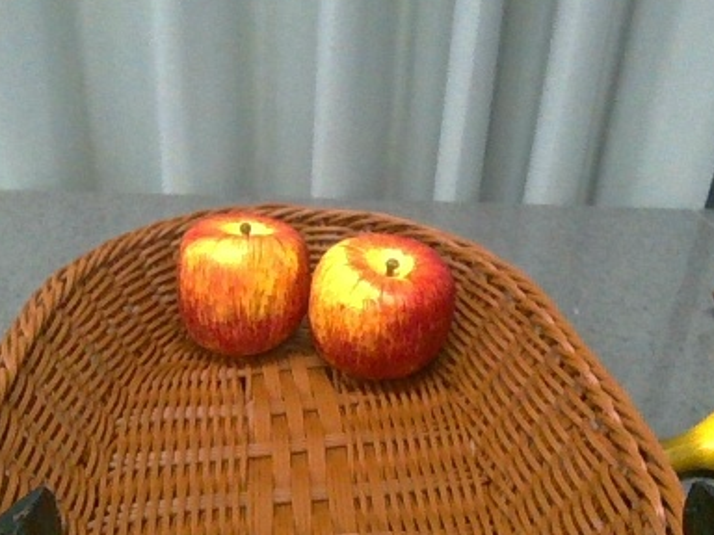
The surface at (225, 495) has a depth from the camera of 0.29 m.
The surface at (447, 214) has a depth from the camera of 0.66 m.
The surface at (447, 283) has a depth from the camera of 0.36 m.
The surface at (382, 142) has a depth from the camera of 0.69 m.
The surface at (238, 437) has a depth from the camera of 0.33 m.
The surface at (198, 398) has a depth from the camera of 0.35 m.
